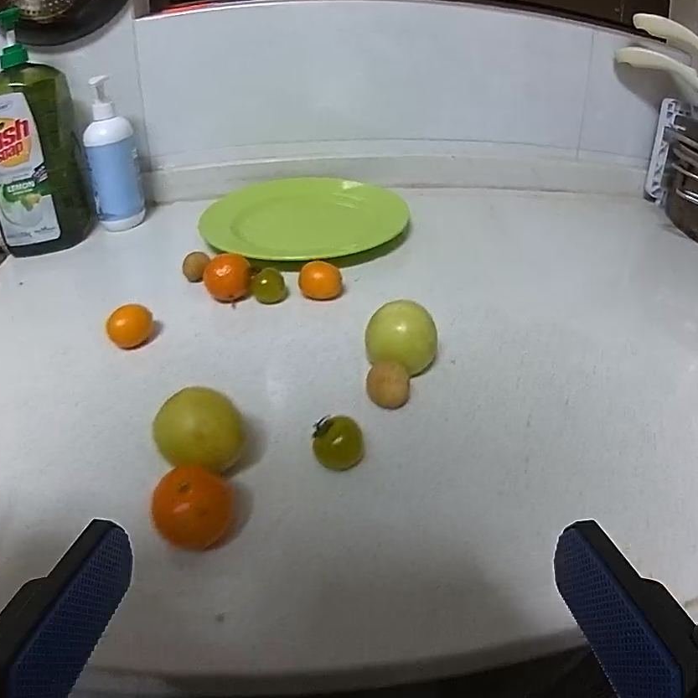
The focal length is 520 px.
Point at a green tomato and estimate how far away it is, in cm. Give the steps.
Pixel: (338, 442)
Endpoints: (337, 416), (337, 470)
Span in the image = 470 - 416 = 54 px
Real span ≈ 3.0 cm
Distance = focal length · real span / span in the image = 520 · 3.0 / 54 = 28.9 cm
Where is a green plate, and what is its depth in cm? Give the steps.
Pixel: (282, 218)
Endpoints: (199, 219), (408, 219)
Span in the image = 408 - 199 = 209 px
Real span ≈ 22.5 cm
Distance = focal length · real span / span in the image = 520 · 22.5 / 209 = 56.0 cm
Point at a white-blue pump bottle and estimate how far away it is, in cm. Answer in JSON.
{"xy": [110, 139], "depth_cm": 49.7}
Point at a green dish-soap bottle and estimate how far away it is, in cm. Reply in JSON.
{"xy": [31, 150], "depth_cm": 45.4}
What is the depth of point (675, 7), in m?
0.536
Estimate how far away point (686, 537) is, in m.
0.241
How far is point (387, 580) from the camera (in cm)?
23.7
